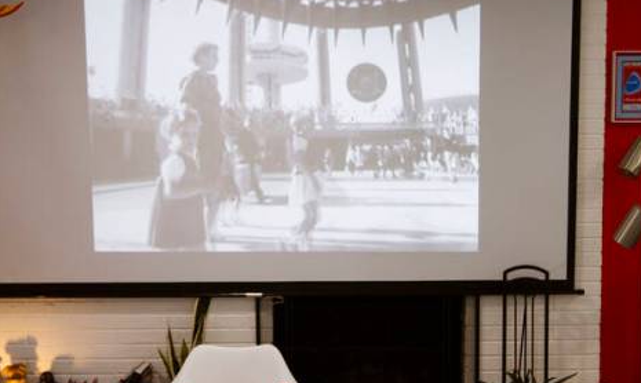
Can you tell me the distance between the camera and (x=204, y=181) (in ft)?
17.3

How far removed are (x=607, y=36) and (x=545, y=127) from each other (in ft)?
1.67

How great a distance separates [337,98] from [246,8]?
57 cm

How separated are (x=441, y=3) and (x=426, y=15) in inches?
3.4

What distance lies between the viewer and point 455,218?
530cm

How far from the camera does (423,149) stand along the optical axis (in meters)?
5.28

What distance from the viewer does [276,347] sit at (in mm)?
4875

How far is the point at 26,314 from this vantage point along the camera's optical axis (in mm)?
5270

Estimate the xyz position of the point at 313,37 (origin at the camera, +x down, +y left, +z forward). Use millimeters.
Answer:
(-692, 31, 5241)

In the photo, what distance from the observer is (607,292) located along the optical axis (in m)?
5.40

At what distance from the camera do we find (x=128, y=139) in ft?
17.1

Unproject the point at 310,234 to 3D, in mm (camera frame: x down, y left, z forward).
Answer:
(200, 44, 5278)

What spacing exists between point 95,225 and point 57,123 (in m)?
0.49

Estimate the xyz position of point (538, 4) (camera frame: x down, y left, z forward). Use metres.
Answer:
(-0.84, -0.98, 5.24)

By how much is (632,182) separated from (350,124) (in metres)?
1.34

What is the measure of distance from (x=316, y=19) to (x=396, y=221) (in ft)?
3.22

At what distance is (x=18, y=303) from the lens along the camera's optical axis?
5.26 meters

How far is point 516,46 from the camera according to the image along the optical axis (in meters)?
5.25
